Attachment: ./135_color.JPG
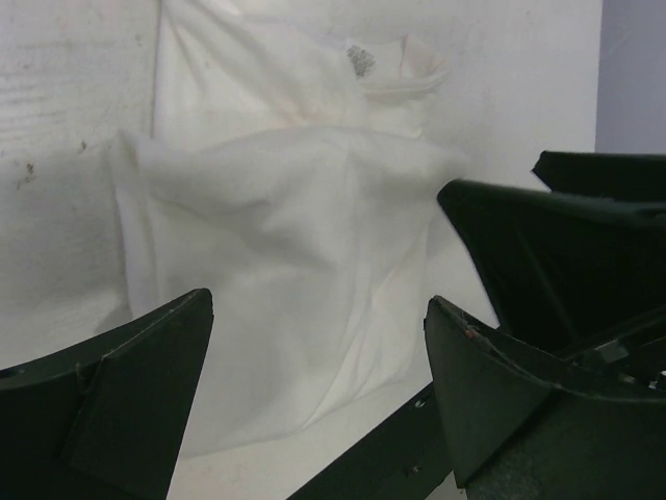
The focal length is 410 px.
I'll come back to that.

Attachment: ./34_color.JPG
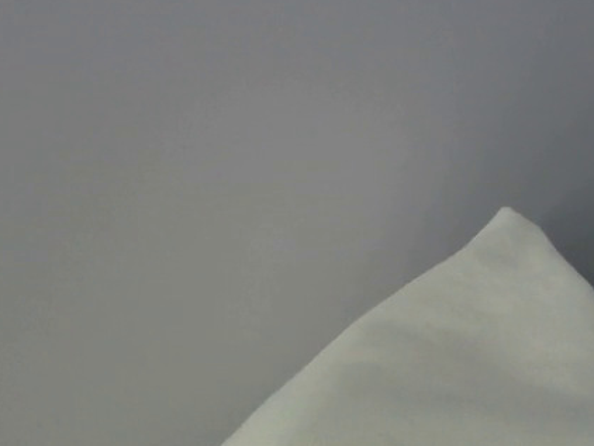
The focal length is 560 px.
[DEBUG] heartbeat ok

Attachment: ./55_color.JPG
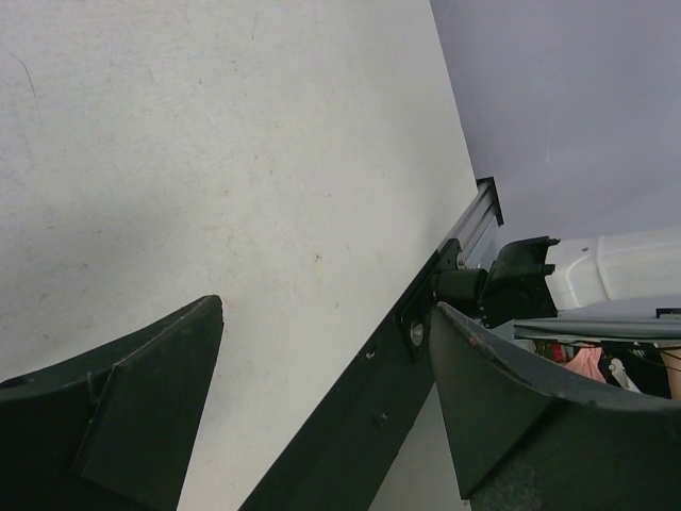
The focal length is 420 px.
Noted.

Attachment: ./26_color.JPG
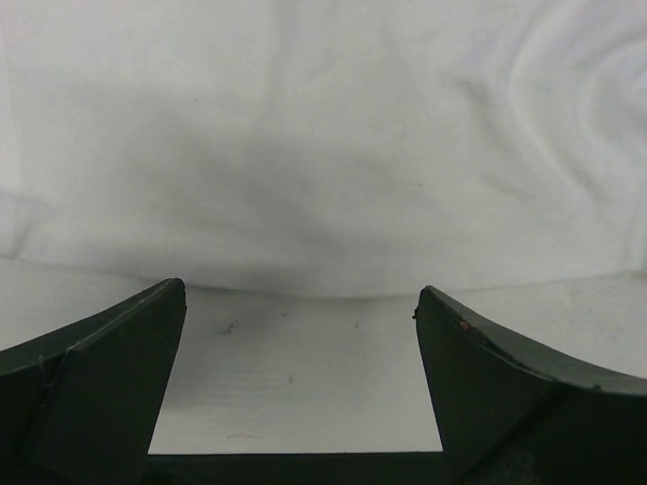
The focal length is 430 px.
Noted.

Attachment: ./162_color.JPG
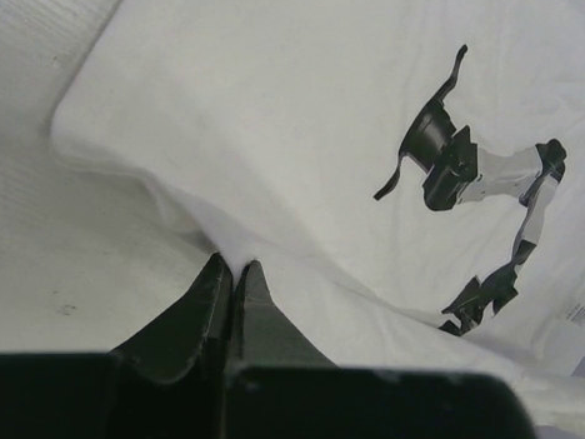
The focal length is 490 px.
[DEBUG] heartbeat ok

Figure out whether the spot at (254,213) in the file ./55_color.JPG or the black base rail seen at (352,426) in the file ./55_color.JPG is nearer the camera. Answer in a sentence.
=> In the depth comparison of the black base rail seen at (352,426) in the file ./55_color.JPG and the spot at (254,213) in the file ./55_color.JPG, the closer one is the spot at (254,213) in the file ./55_color.JPG.
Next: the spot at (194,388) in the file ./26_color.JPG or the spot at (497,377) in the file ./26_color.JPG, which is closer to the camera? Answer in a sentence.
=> Checking the spot at (194,388) in the file ./26_color.JPG against the spot at (497,377) in the file ./26_color.JPG, the one with less depth is the spot at (497,377) in the file ./26_color.JPG.
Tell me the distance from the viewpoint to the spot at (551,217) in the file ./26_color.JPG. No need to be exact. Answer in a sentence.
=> From where the picture was taken, the spot at (551,217) in the file ./26_color.JPG is about 21 centimetres away.
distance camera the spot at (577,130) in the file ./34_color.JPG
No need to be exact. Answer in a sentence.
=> Seen from the camera, the spot at (577,130) in the file ./34_color.JPG lies at a depth of 30 centimetres.
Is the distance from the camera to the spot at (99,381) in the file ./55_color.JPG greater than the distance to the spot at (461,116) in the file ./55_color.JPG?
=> No
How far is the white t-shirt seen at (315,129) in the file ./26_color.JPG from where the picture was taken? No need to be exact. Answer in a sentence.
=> By my estimate, the white t-shirt seen at (315,129) in the file ./26_color.JPG is 17 centimetres from the camera.
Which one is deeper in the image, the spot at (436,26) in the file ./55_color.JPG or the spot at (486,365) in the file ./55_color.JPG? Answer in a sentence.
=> Measured from the camera, the farther of the spot at (486,365) in the file ./55_color.JPG and the spot at (436,26) in the file ./55_color.JPG is the spot at (436,26) in the file ./55_color.JPG.
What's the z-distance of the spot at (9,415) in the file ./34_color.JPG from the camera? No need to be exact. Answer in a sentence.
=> The depth at the spot at (9,415) in the file ./34_color.JPG is 27 centimetres.
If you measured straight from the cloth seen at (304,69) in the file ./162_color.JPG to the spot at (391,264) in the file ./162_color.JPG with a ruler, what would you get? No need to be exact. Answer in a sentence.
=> The 3D distance between the cloth seen at (304,69) in the file ./162_color.JPG and the spot at (391,264) in the file ./162_color.JPG comes to 18 centimetres.
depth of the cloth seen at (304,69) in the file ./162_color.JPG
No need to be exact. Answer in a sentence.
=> The depth at the cloth seen at (304,69) in the file ./162_color.JPG is 26 centimetres.
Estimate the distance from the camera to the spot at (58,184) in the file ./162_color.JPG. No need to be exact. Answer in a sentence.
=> The camera's distance to the spot at (58,184) in the file ./162_color.JPG comes out to 21 centimetres.
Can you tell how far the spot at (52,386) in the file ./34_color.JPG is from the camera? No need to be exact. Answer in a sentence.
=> The spot at (52,386) in the file ./34_color.JPG has a depth from the camera of 27 centimetres.
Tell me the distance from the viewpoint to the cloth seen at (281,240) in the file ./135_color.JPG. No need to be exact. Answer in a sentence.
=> The distance from the camera to the cloth seen at (281,240) in the file ./135_color.JPG is 20 centimetres.
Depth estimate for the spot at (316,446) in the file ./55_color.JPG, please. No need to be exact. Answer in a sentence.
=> Seen from the camera, the spot at (316,446) in the file ./55_color.JPG lies at a depth of 35 centimetres.
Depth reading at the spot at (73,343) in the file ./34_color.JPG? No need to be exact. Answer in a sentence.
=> The range from the camera to the spot at (73,343) in the file ./34_color.JPG is 26 centimetres.
